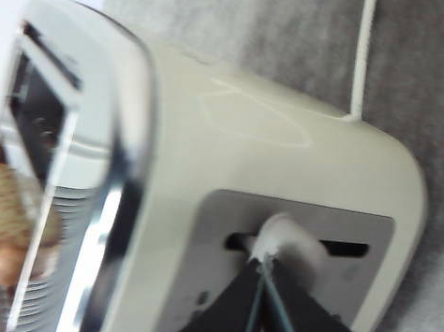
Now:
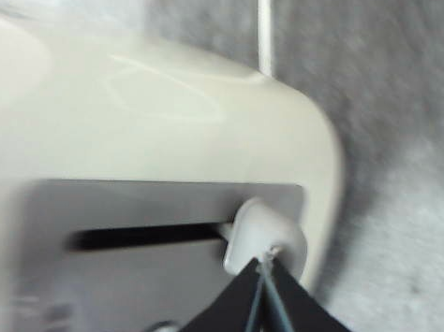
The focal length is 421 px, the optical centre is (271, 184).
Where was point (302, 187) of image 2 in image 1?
[392, 219]
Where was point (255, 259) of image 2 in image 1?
on the gripper
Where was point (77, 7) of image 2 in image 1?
[176, 41]
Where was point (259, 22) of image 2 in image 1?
[353, 73]
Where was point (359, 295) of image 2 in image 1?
[429, 326]
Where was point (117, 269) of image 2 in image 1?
hidden
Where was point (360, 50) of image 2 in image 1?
out of view
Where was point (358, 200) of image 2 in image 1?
[436, 238]
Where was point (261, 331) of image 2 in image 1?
on the gripper
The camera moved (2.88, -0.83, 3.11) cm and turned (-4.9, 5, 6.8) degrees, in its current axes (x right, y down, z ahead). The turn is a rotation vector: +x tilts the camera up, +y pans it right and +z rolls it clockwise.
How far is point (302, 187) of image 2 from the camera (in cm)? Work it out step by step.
Match in image 1: (392, 219)
Lens distortion: small
With the camera's turn undone = (392, 219) rotated by (4.9, -5, -6.8) degrees = (354, 171)
Shift in x = 354 - 302 = 52 px
Pixels from centre = 354 - 271 = 83 px
Depth = (focal length * move right - pixels from centre * move ahead) / shift = (421 * 2.88 - 83 * 3.11) / 52 = (1212.48 - 258.13) / 52 = 954.35 / 52 = 18.4 cm
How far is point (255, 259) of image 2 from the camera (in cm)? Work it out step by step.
Match in image 1: it moves with the camera, so can't triangulate
Estimated depth: about 12.5 cm
